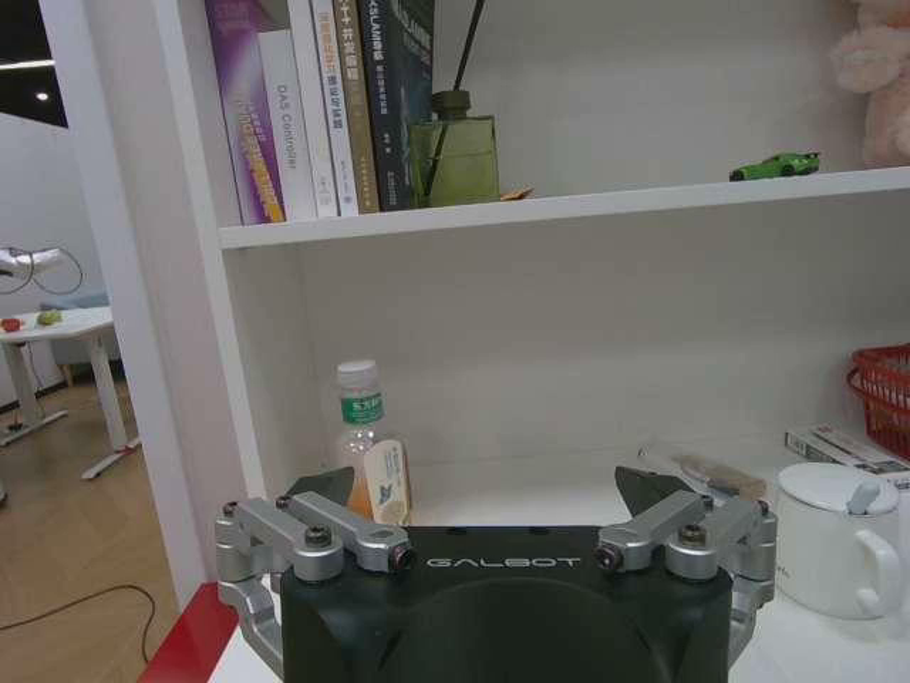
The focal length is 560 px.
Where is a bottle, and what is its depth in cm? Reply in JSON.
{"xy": [367, 447], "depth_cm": 54.9}
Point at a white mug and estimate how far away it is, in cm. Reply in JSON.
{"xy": [839, 561], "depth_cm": 43.0}
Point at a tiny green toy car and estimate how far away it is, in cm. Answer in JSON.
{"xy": [788, 164], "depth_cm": 54.1}
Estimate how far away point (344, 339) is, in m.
0.751
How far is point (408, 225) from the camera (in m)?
0.481
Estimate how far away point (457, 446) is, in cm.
78.8
